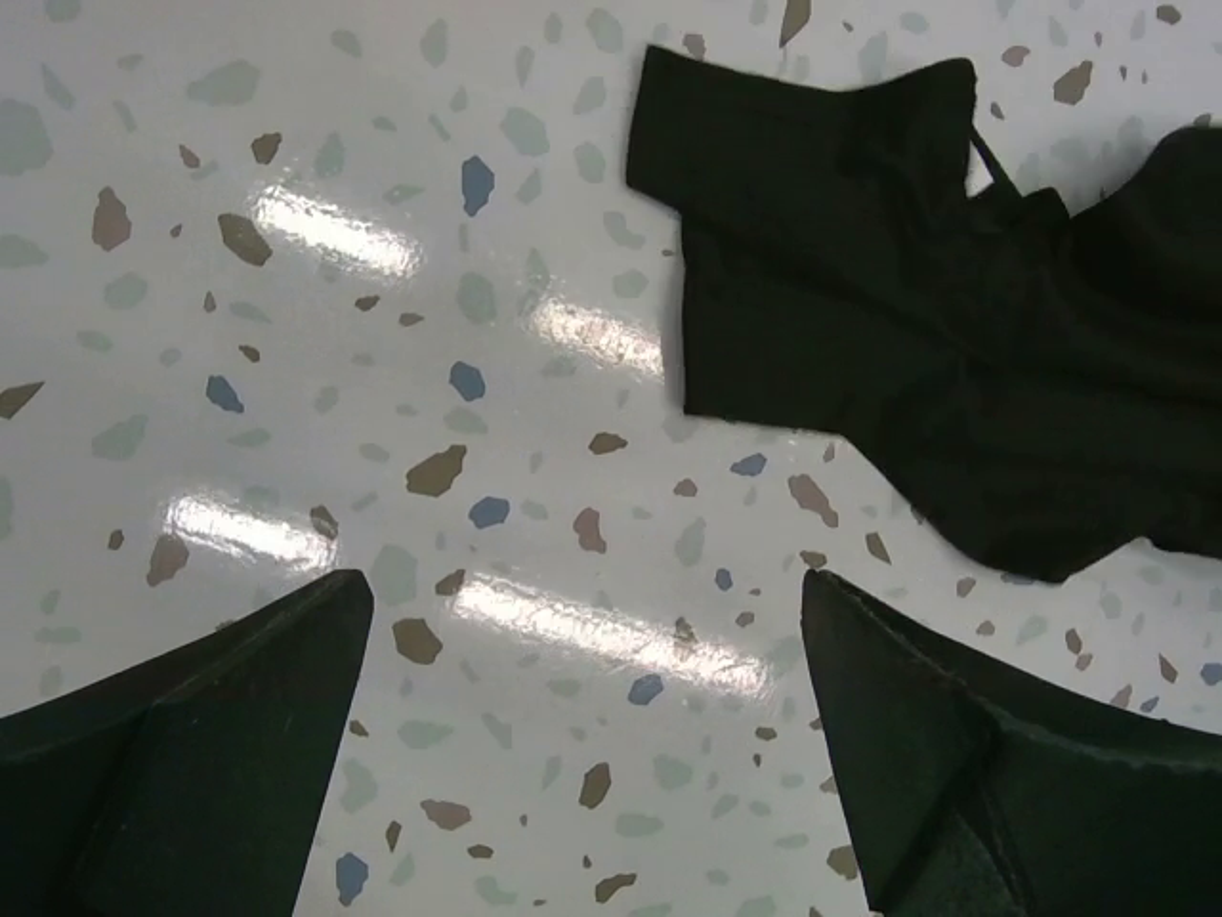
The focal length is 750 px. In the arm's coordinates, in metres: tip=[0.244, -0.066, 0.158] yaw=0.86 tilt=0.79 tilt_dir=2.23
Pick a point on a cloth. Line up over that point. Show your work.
Cloth: at (1016, 354)
Where the gripper would land: (521, 499)
Offset right in the picture ≈ 0.223 m
Offset up in the picture ≈ 0.061 m
Picture right, in the arm's axes = (cos(yaw), sin(yaw)) = (cos(0.86), sin(0.86)) = (0.652, 0.758)
Picture up, in the arm's axes = (-sin(yaw), cos(yaw)) = (-0.758, 0.652)
Move = offset right * picture right + offset up * picture up = 0.223 * (0.652, 0.758) + 0.061 * (-0.758, 0.652) = (0.099, 0.209) m
New position = tip + move = (0.244, -0.066) + (0.099, 0.209) = (0.343, 0.143) m
Length of the move = sqrt(0.099^2 + 0.209^2) = 0.231 m
Lined up already (within 0.02 m)? 0.231 >= 0.02, so no
